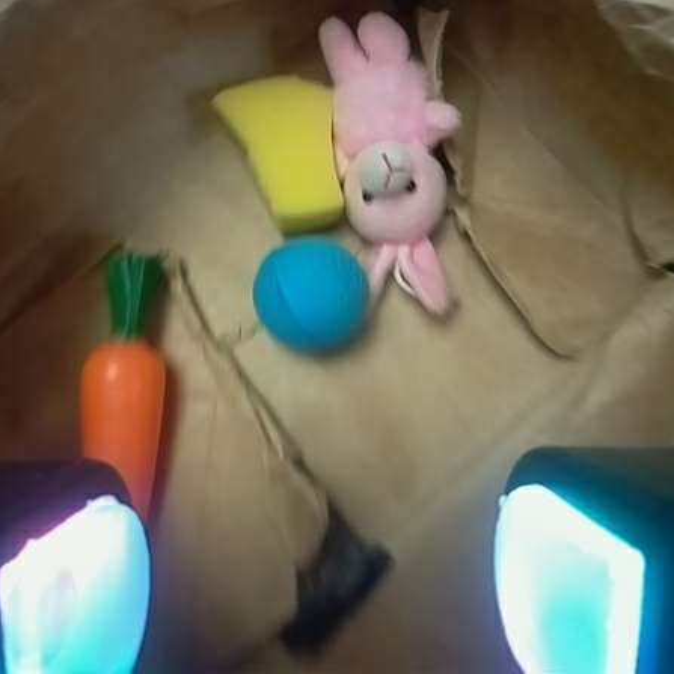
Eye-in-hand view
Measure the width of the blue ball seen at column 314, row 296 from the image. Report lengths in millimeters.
Probably around 39 mm.
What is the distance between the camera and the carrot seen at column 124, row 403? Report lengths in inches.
It's about 6.8 in away.
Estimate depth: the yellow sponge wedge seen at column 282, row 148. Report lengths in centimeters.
It's roughly 17.9 cm from the lens.
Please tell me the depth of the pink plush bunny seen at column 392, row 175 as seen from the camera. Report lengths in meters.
Approximately 0.163 m.
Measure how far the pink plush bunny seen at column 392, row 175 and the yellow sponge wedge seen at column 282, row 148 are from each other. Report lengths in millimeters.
Roughly 42 mm in a straight line.
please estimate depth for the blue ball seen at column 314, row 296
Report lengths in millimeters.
It's 164 mm away.
